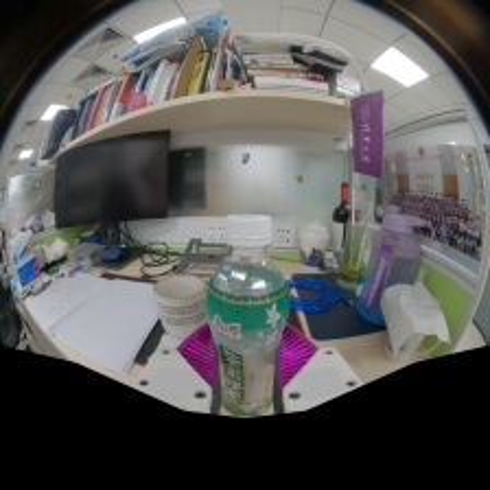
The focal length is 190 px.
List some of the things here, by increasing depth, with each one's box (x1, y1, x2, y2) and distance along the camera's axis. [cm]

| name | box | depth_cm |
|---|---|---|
| white paper cup | [153, 276, 208, 339] | 25.4 |
| purple pennant flag | [350, 92, 385, 177] | 26.0 |
| white paper sheet | [55, 280, 158, 372] | 26.9 |
| coiled blue cable | [287, 278, 352, 313] | 40.9 |
| white ceramic jar | [300, 221, 330, 267] | 54.5 |
| black computer monitor | [55, 131, 171, 228] | 55.0 |
| dark wine bottle | [332, 182, 348, 249] | 56.5 |

